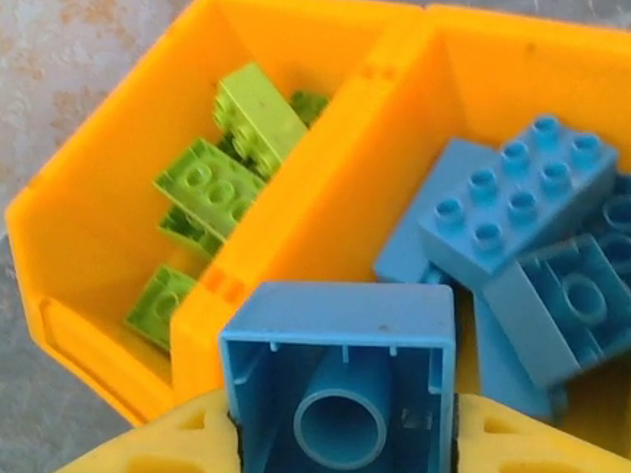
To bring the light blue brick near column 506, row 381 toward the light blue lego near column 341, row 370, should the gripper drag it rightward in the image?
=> No
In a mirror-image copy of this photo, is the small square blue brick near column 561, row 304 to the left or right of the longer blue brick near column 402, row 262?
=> Left
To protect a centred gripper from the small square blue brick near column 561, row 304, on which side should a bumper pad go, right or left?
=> Right
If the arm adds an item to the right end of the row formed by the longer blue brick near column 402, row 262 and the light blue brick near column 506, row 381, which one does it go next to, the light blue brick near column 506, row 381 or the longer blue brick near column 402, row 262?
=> The light blue brick
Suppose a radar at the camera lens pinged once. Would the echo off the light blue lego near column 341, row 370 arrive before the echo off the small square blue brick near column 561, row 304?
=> Yes
